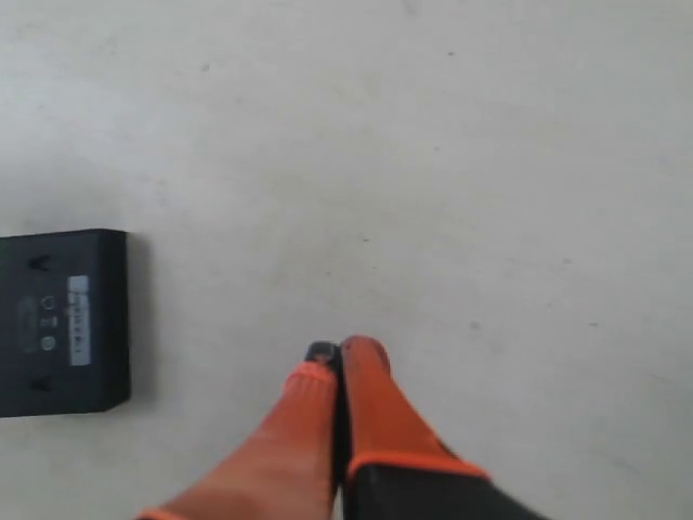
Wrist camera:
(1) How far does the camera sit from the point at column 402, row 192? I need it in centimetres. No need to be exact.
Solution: ~25 cm
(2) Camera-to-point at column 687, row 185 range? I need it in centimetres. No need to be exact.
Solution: ~23 cm
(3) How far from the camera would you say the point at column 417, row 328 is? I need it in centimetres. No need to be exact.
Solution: ~25 cm
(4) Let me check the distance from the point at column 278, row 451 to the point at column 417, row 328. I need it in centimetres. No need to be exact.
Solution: ~18 cm
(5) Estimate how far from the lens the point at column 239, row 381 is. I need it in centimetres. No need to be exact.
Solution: ~26 cm
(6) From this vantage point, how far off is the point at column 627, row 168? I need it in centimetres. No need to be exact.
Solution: ~24 cm
